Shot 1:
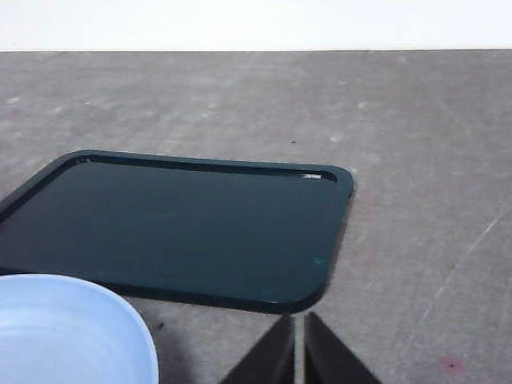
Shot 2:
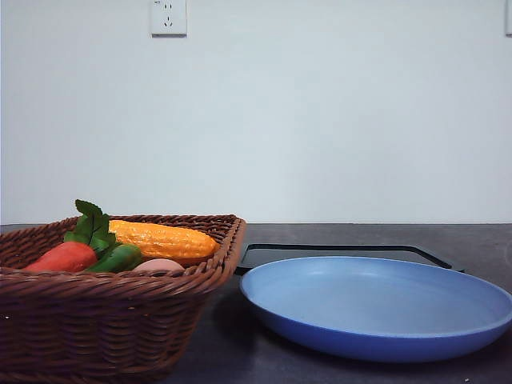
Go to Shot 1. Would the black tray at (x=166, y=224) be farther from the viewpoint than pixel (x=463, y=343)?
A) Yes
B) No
A

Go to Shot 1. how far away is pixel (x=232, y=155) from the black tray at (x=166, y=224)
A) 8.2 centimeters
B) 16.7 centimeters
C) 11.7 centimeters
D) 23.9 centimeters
C

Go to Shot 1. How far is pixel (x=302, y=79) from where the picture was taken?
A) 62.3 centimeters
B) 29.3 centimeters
A

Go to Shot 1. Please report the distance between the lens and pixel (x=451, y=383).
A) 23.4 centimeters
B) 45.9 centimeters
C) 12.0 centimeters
A

